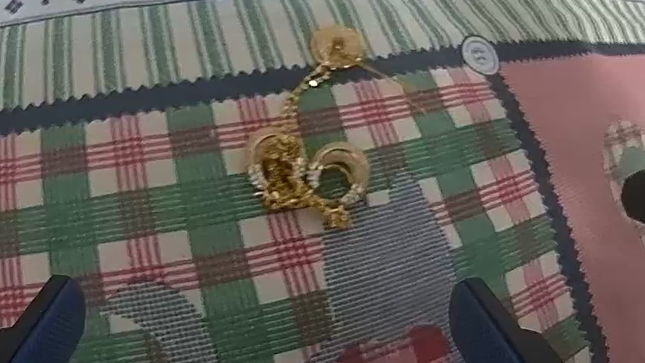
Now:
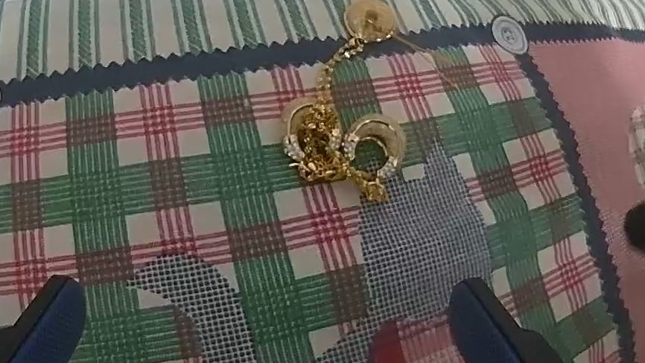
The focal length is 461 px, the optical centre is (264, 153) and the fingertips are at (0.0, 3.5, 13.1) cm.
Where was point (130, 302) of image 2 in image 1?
[102, 326]
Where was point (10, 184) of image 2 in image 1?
out of view
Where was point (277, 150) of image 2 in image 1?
[242, 179]
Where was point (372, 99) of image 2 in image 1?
[337, 126]
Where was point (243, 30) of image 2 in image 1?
[211, 60]
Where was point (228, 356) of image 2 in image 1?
out of view
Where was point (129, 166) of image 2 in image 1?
[101, 196]
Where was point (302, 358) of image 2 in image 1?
out of view
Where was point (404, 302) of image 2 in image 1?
[367, 325]
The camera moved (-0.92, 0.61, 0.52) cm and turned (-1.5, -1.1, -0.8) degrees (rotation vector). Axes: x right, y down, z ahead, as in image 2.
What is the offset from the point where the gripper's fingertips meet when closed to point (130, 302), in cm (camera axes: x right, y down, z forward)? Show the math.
Match in image 1: (102, 326)
Lens distortion: too large to triangulate
Depth ≈ 13.3 cm
Right of the camera ≈ -4.1 cm
Down from the camera ≈ 4.6 cm
Offset = (right, down, depth) - fingertips = (-4.1, 4.6, 13.3) - (0.0, 3.5, 13.1) = (-4.1, 1.1, 0.2) cm
Would the fingertips close on that exact spot? maybe
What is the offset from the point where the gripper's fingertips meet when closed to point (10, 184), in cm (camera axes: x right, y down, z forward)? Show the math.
Match in image 1: out of view, so can't triangulate
Depth ≈ 14.2 cm
Right of the camera ≈ -8.8 cm
Down from the camera ≈ 1.1 cm
Offset = (right, down, depth) - fingertips = (-8.8, 1.1, 14.2) - (0.0, 3.5, 13.1) = (-8.8, -2.4, 1.1) cm
Would the fingertips close on that exact spot? no
